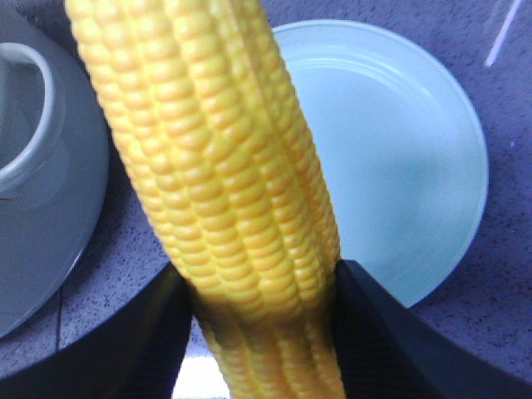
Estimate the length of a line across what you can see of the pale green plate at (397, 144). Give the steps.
Physical size: about 16.3 cm
Edges: (360, 23), (440, 283)
Size in the image = sqrt((440 - 360)^2 + (283 - 23)^2) = 272 px
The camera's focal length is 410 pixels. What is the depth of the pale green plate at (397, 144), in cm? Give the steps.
Depth = focal length * physical size / size in the image = 410 * 16.3 / 272 = 24.6 cm
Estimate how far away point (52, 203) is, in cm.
23.9
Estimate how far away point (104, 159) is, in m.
0.273
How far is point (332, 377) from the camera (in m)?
0.116
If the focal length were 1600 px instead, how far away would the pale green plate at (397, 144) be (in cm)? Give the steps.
Depth = focal length * physical size / size in the image = 1600 * 16.3 / 272 = 95.9 cm
